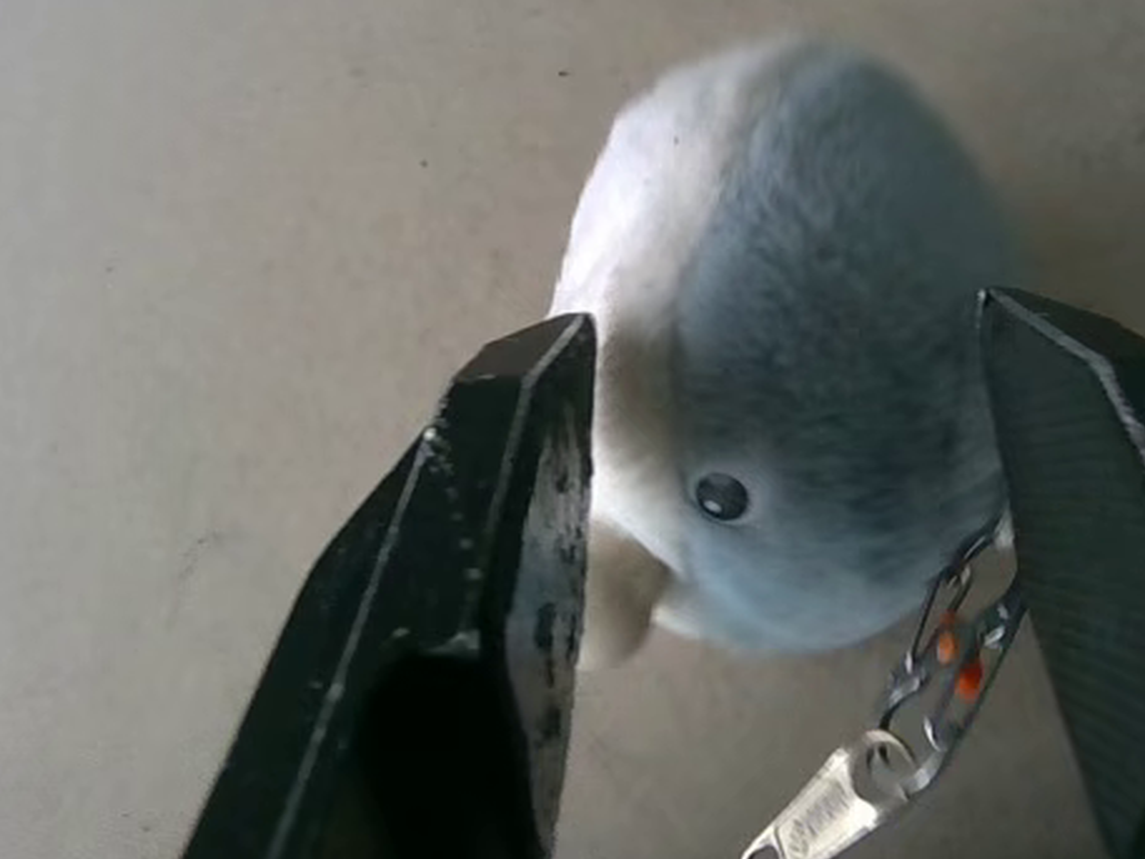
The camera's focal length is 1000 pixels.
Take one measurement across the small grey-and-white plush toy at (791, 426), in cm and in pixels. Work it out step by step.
Physical size ~ 7.1 cm
Edges: (771, 37), (803, 653)
Size in pixels = sqrt((803 - 771)**2 + (653 - 37)**2) = 617 px
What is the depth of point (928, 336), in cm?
10.3
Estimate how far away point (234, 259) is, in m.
0.19
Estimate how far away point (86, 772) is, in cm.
13.1
